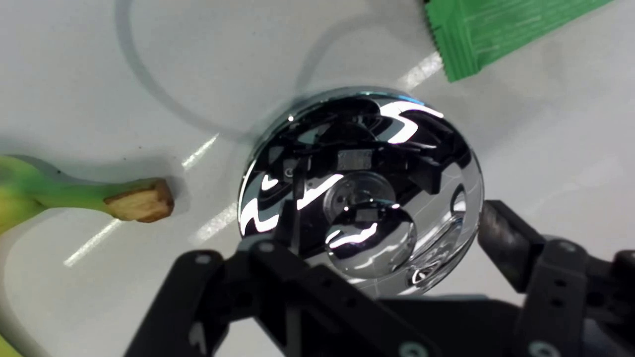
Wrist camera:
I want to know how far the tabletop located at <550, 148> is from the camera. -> Approx. 7.6 inches
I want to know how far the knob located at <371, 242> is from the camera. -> Approx. 7.4 inches
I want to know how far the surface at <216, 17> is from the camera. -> Approx. 6.4 inches
